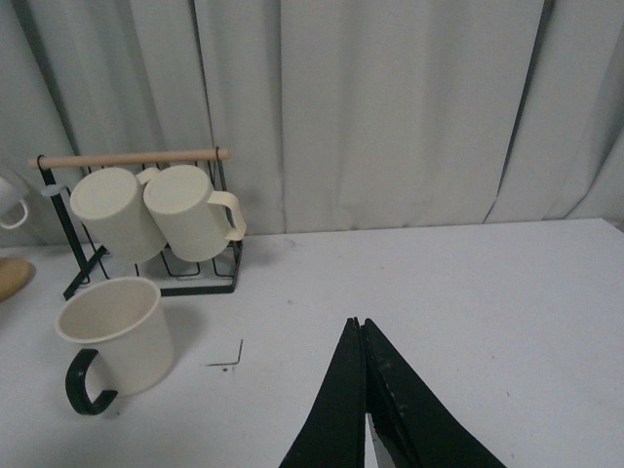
[request] If this photo were printed and then turned round through a half circle, which side would the cup be on, left or right?
[reply] Right
[request] Dragging the cup to the left in the image: toward the centre or away from the centre?
[reply] Away from the centre
